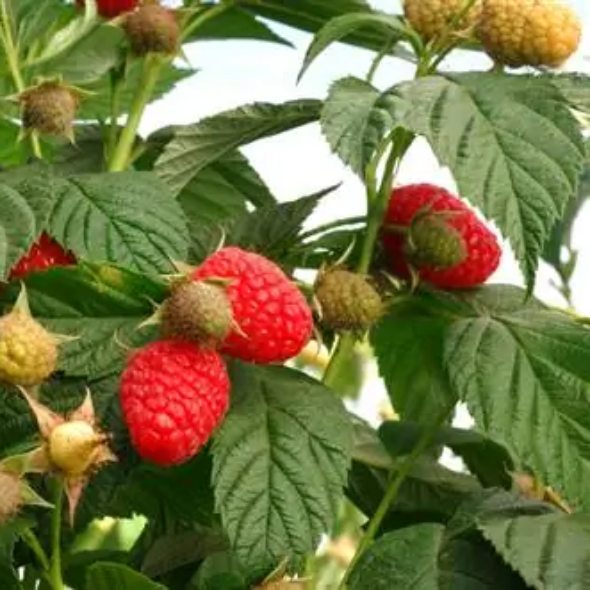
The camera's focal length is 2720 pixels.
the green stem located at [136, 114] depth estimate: 0.615 meters
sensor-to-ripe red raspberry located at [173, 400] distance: 0.514 meters
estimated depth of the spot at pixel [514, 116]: 0.546 meters
